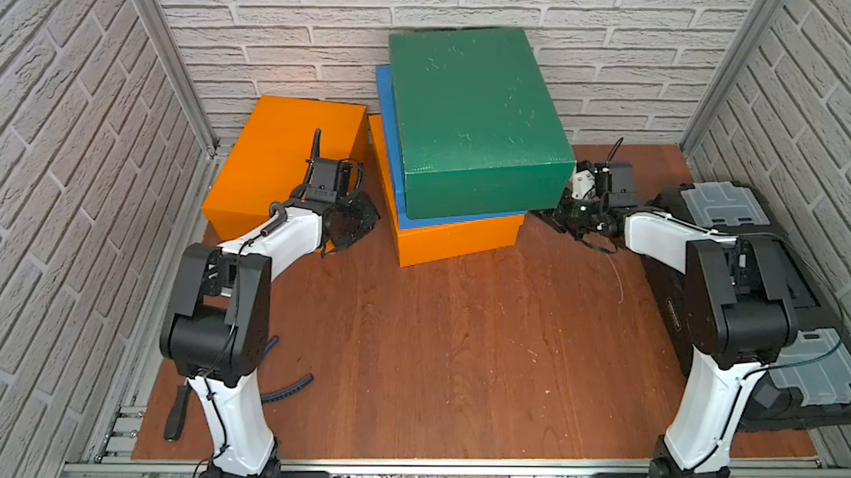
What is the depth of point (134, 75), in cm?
95.2
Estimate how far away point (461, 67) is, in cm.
85.9
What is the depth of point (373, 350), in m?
0.906
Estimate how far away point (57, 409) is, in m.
0.762
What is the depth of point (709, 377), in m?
0.575
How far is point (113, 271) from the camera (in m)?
0.894
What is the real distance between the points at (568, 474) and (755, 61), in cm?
87.9
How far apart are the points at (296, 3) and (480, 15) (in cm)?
36.6
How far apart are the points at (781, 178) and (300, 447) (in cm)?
98.7
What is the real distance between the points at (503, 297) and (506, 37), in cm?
49.2
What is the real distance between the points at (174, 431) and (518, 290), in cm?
64.1
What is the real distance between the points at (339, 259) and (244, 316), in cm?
52.2
